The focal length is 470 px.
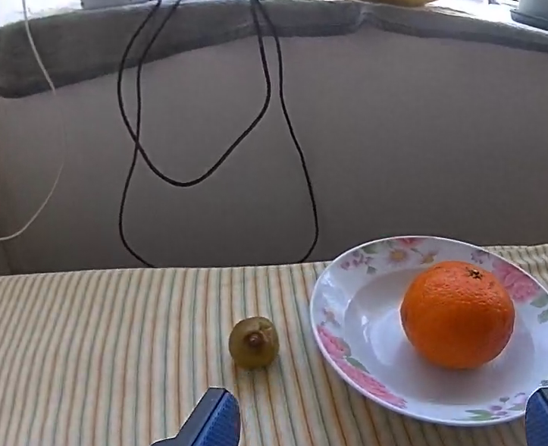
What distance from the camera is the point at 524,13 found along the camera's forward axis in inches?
21.23

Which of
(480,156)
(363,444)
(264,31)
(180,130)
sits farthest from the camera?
(480,156)

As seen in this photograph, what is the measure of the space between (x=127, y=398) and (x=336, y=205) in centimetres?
37.5

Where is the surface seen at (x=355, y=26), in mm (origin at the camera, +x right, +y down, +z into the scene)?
(76, -207, 456)

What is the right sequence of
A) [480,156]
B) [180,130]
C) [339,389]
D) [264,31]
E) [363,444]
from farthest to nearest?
[480,156]
[180,130]
[264,31]
[339,389]
[363,444]

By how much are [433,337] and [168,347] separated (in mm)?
174

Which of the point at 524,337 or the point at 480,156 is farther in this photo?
the point at 480,156

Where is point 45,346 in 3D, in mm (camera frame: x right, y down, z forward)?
(-171, 82, 303)

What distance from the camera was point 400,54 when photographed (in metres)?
0.479

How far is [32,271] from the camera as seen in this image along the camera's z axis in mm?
579

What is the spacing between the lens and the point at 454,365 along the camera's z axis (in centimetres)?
25.5

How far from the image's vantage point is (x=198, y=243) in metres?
0.581

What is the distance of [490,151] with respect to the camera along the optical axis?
1.793 ft

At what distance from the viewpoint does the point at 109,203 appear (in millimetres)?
541

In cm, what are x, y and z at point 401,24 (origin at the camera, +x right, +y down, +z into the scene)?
(12.7, -21.9, 46.2)

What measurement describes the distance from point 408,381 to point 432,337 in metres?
0.033

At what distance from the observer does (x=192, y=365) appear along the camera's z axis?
0.956 feet

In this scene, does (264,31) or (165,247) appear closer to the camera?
(264,31)

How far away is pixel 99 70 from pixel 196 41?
10.8cm

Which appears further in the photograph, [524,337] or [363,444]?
[524,337]

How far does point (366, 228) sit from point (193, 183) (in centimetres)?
22.9

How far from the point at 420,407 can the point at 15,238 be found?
1.779ft

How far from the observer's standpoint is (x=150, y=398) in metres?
0.269
